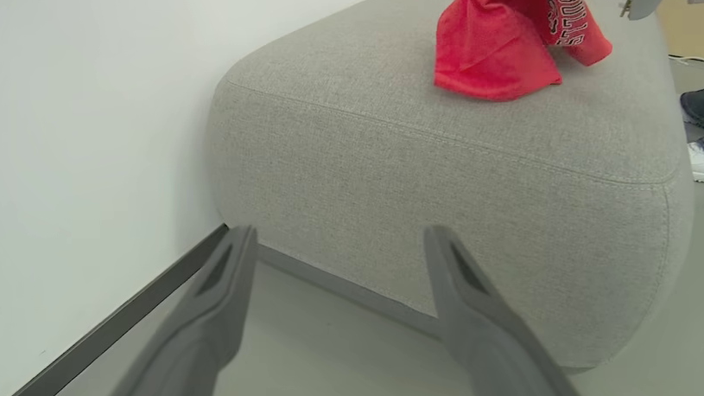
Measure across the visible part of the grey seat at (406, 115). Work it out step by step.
Actual span ≈ 52.1 cm
Edge pixels: (247, 55), (692, 224)
Apparent span = √((692 − 247)² + (224 − 55)²) = 476 px
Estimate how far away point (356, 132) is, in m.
0.449
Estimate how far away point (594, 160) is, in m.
0.369
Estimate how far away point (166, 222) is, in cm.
61.8
